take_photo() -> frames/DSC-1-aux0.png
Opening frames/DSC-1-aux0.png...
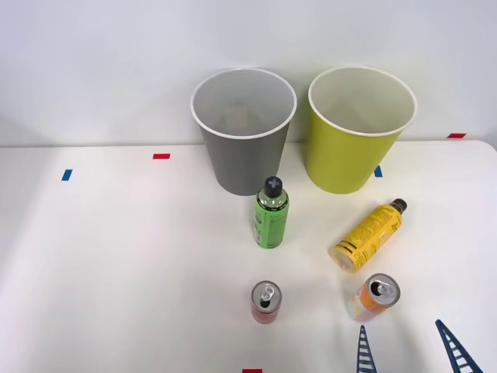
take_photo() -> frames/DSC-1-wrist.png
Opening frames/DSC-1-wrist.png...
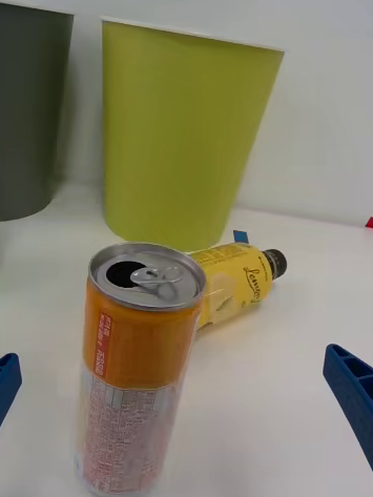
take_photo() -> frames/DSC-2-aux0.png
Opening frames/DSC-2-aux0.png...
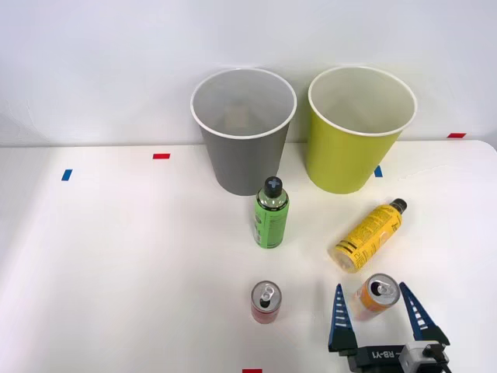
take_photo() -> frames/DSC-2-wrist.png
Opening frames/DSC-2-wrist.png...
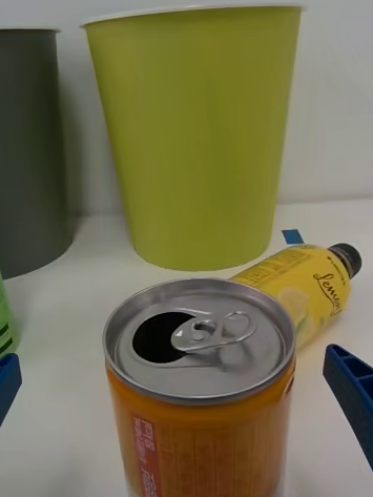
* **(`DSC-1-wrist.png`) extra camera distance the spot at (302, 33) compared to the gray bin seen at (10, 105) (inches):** 4
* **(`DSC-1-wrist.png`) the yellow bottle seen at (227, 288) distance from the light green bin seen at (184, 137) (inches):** 6
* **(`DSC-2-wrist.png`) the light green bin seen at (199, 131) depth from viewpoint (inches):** 13
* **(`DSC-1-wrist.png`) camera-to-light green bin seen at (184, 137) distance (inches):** 16
